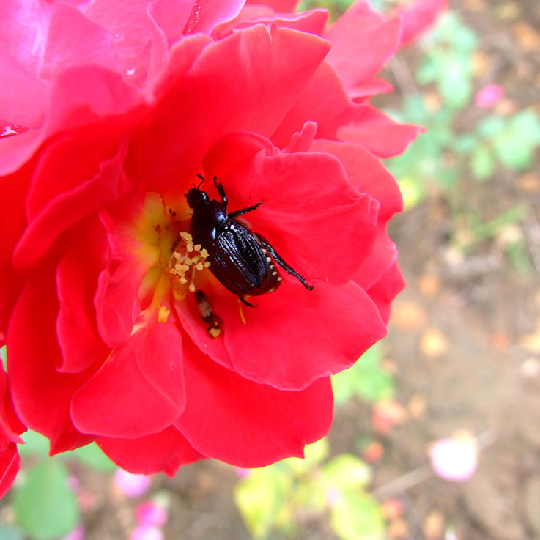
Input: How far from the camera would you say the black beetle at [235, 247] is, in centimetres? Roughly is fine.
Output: 12 centimetres.
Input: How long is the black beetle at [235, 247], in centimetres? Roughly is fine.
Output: 2 centimetres.
